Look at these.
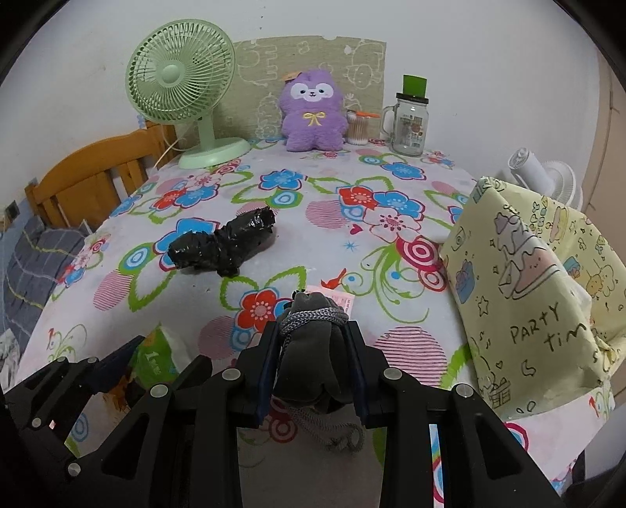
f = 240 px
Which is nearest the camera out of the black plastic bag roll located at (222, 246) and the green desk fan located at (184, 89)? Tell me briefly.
the black plastic bag roll

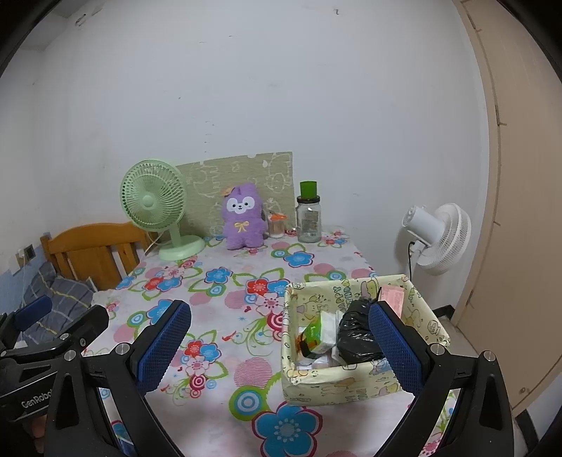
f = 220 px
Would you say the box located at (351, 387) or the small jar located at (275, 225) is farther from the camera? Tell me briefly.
The small jar, I'd say.

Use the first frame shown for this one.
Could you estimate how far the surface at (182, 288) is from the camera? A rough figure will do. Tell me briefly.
Maybe 0.20 meters.

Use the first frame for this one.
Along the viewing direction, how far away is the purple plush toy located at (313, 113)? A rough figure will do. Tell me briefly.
Close to 0.41 meters.

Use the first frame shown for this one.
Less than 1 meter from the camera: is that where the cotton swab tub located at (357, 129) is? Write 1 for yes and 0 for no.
1

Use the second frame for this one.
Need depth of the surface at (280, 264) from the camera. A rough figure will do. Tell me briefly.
0.57 meters.

